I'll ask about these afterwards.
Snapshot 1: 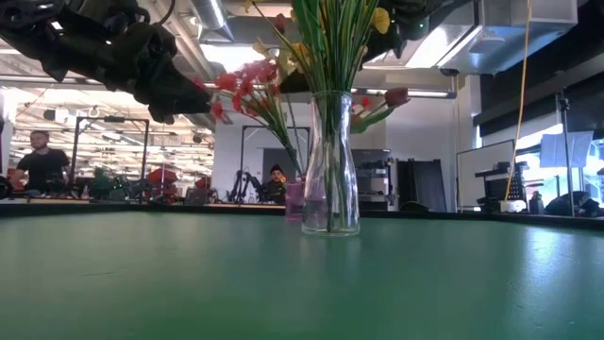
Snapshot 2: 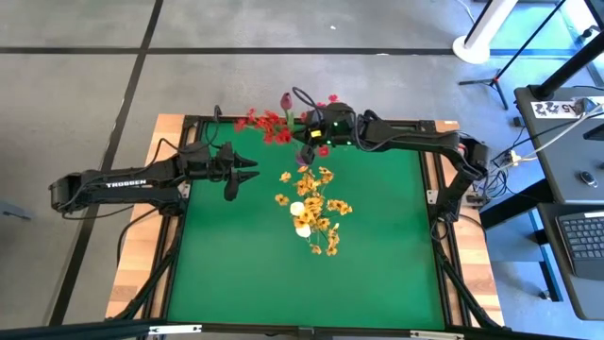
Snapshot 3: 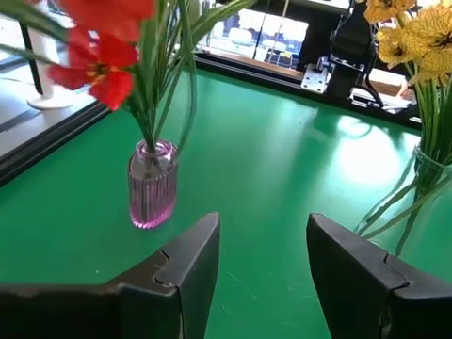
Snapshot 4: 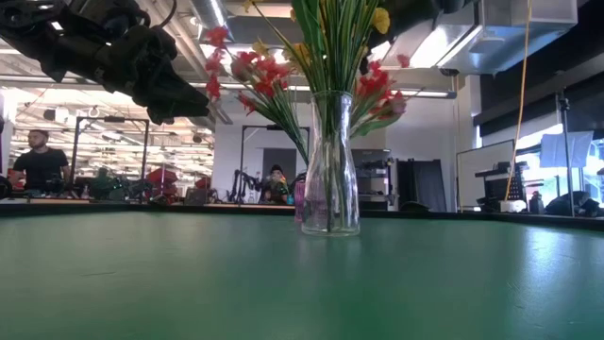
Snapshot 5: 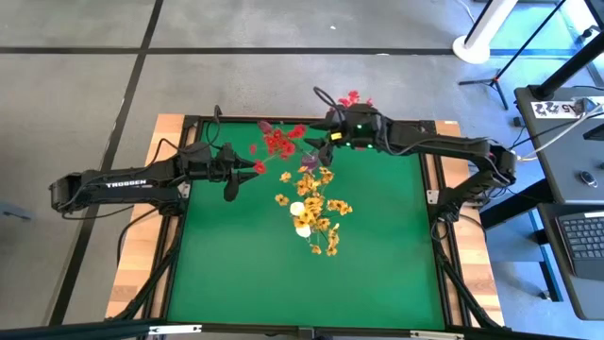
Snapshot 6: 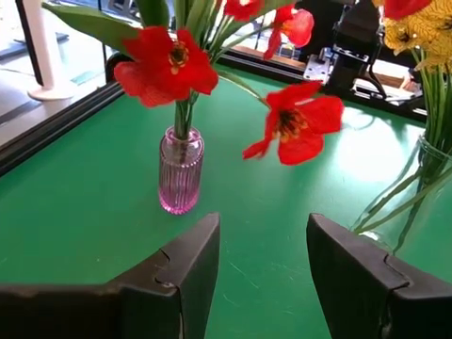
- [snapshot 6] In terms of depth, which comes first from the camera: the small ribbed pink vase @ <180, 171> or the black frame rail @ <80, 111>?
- The small ribbed pink vase.
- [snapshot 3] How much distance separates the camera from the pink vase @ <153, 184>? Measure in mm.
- 289 millimeters.
